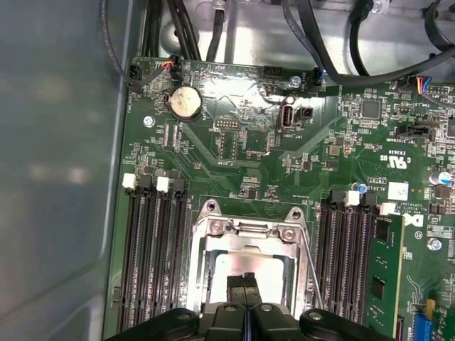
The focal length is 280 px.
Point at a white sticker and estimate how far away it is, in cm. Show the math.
Pixel: (399, 190)
Edges: (388, 191), (407, 192)
Apparent span = sqrt((407 - 388)^2 + (192 - 191)^2) = 19 px
True span ≈ 1.3 cm
Distance from the camera = focal length * true span / apparent span = 280 * 1.3 / 19 = 19.2 cm
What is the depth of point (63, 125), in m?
0.12
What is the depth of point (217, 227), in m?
0.18
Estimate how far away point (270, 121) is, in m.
0.19
